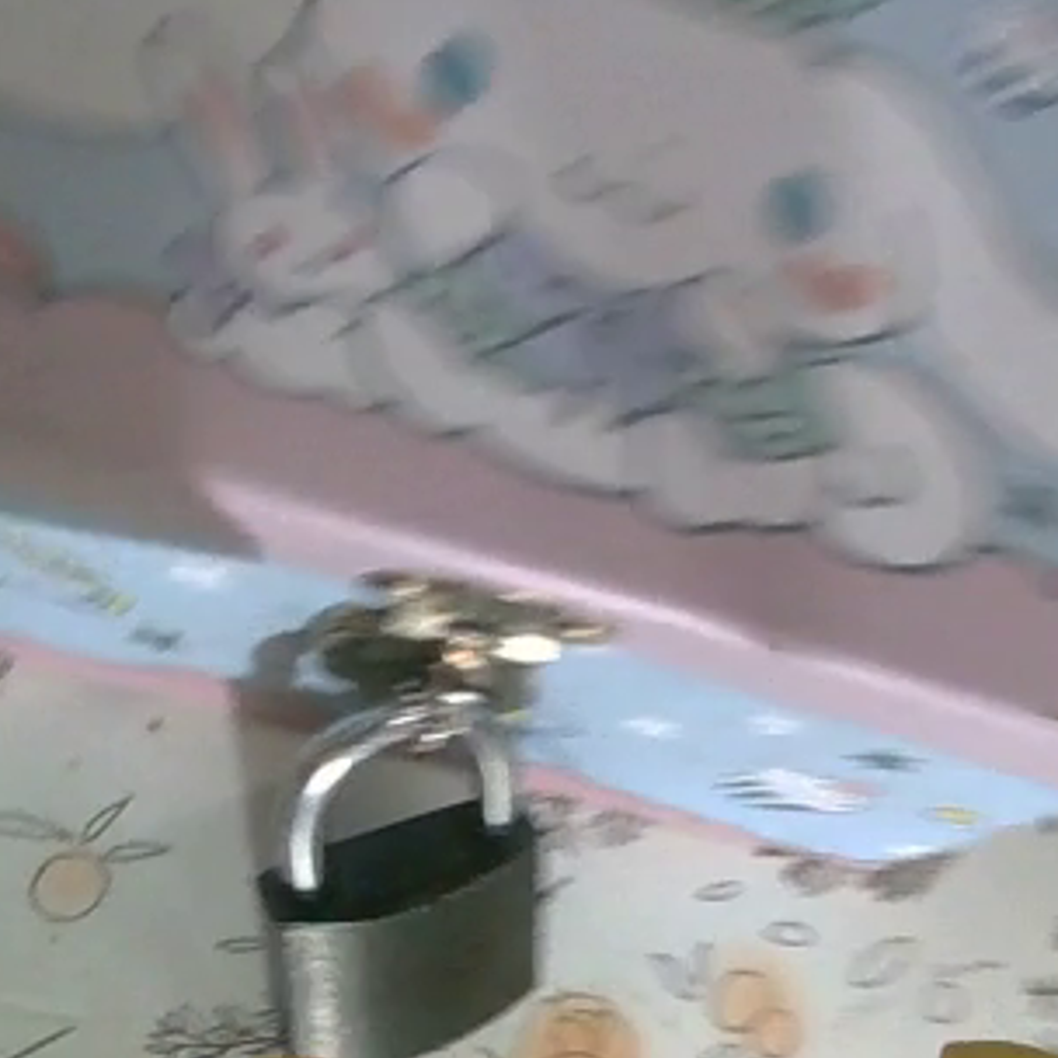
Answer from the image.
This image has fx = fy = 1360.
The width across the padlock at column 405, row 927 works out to 1.2 inches.
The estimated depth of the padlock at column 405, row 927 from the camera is 5.6 inches.
